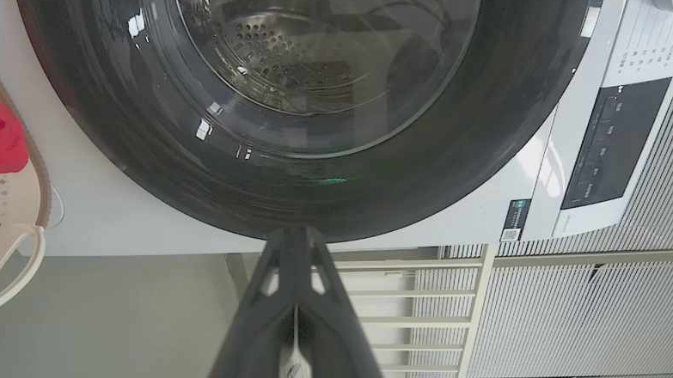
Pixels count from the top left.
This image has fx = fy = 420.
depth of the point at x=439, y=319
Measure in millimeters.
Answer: 1928
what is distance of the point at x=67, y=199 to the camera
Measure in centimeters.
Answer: 51.1
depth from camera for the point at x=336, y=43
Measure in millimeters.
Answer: 481
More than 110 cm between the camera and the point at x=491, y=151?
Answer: No.
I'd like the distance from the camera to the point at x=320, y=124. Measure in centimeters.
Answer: 52.0
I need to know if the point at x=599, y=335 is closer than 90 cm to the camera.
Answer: No.
